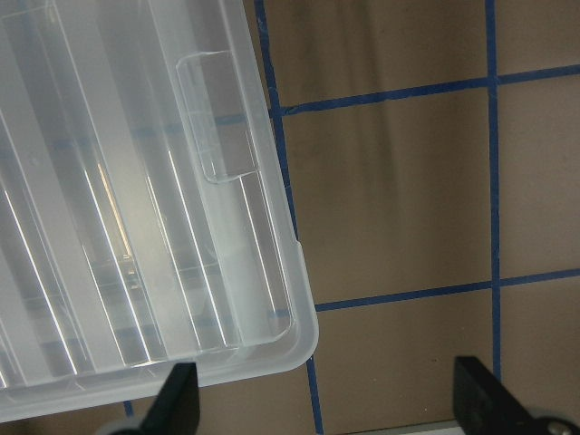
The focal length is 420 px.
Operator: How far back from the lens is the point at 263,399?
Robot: 55.2 centimeters
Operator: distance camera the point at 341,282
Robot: 51.2 centimeters
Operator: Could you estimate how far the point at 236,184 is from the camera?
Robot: 33.9 centimeters
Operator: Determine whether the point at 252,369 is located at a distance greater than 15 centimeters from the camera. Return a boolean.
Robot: true
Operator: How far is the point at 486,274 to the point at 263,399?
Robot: 32.4 centimeters
